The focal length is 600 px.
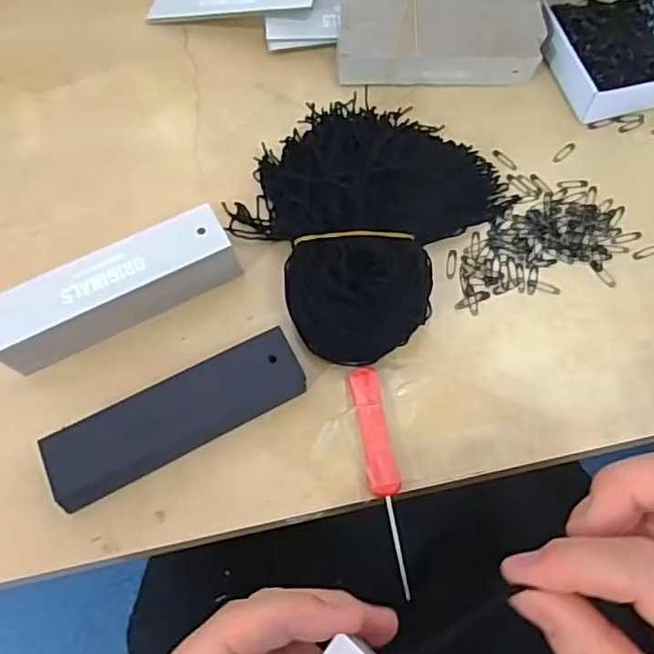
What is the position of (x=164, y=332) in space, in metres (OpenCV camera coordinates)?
(-0.088, 0.003, 0.334)

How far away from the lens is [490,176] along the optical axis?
36.4cm

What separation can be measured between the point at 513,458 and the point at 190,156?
0.267 meters

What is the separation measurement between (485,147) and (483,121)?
2.2 cm

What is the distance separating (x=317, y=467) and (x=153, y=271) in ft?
0.431

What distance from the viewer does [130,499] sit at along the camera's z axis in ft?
1.003

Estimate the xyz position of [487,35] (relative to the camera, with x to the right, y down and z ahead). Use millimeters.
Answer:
(105, -190, 383)

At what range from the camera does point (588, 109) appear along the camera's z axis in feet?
1.223

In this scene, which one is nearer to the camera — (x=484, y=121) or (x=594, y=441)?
(x=594, y=441)

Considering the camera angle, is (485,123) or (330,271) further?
(485,123)

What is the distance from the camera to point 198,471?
30.8cm

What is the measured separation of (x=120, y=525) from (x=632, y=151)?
0.370 meters

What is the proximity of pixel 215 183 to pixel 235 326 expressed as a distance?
0.100 metres

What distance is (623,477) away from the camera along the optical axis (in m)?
0.199

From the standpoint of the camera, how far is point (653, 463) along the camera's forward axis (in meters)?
0.197

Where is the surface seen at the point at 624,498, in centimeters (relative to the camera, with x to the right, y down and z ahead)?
(10.0, 5.8, 19.8)

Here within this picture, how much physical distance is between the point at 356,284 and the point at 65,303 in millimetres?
147

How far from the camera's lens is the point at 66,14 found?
448mm

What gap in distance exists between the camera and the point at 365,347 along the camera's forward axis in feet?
1.006

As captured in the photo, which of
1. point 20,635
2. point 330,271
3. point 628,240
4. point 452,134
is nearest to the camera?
point 330,271

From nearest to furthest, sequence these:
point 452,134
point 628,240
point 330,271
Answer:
point 330,271 < point 628,240 < point 452,134

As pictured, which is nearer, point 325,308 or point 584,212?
point 325,308

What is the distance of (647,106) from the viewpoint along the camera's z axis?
38.5 centimetres
